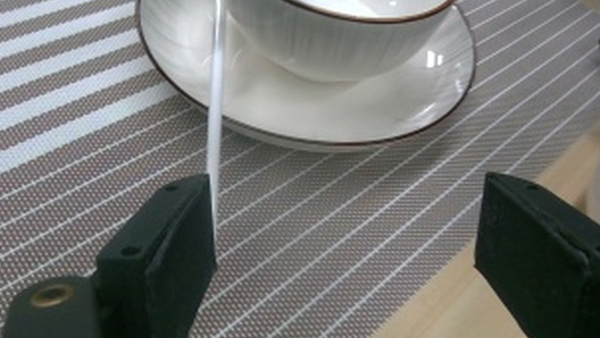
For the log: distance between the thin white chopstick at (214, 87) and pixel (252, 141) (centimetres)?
4.3
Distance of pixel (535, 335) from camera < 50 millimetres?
No.
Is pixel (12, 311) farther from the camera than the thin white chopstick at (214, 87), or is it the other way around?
thin white chopstick at (214, 87)
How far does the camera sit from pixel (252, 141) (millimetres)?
218
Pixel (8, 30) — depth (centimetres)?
23.4
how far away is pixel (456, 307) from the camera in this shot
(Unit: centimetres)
18.5
